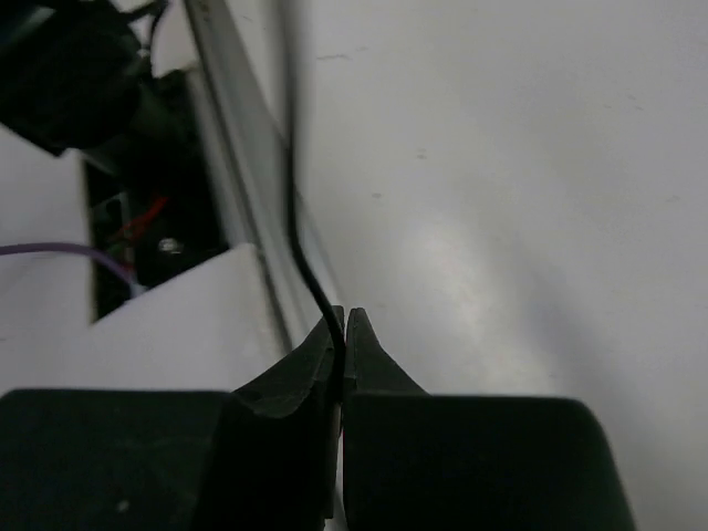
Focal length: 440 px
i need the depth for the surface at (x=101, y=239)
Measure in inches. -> approximately 13.2 in
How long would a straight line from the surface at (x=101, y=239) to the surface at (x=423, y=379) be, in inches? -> approximately 10.6 in
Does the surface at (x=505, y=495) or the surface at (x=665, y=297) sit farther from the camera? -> the surface at (x=665, y=297)
